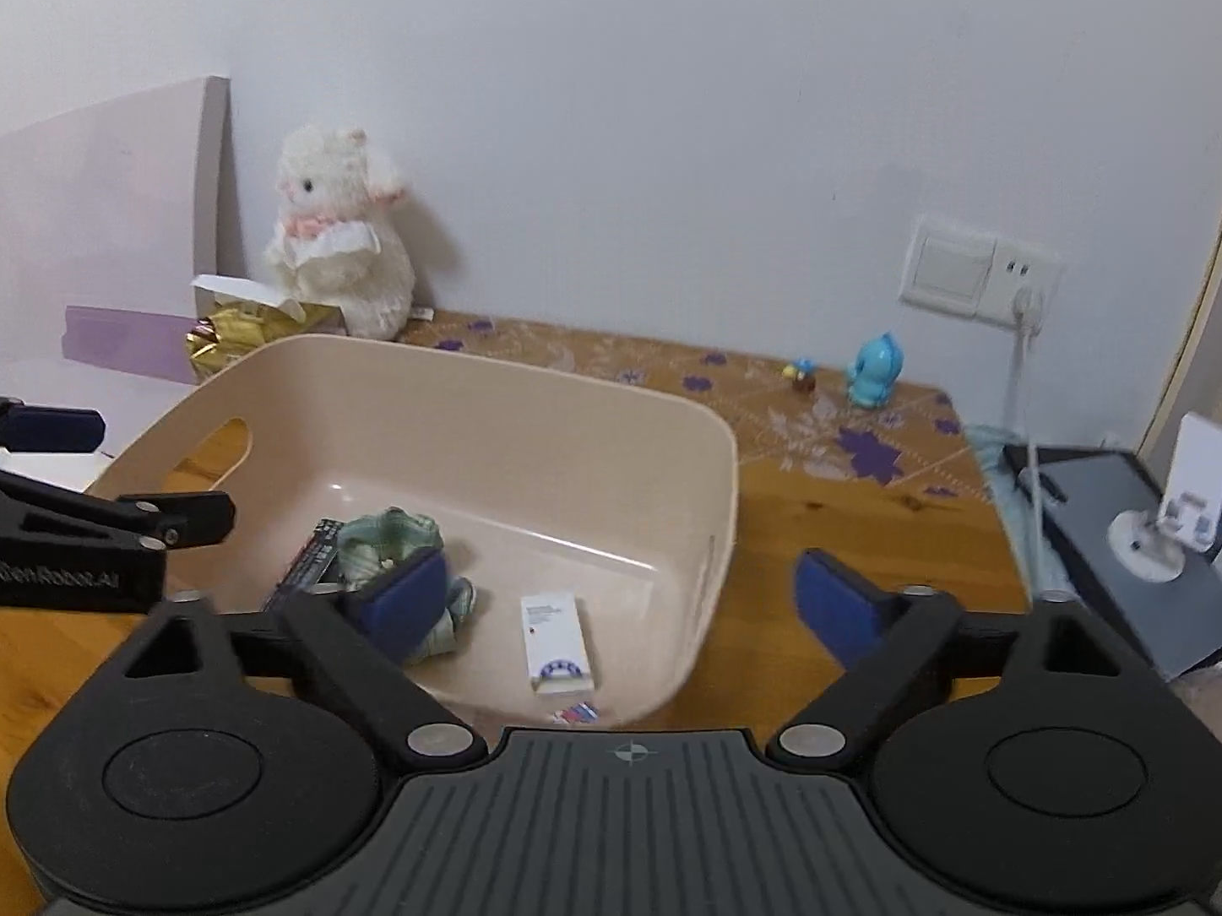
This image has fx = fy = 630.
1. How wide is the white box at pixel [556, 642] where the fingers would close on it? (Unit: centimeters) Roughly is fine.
Looks like 3 cm.
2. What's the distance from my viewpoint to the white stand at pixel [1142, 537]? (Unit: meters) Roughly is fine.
0.47 m, roughly.
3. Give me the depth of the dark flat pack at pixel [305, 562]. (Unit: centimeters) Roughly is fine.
It's about 33 cm away.
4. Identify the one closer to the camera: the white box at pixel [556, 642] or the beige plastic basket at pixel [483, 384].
Should be the white box.
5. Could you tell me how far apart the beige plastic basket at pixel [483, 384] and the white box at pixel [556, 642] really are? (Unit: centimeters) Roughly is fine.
15 cm or so.
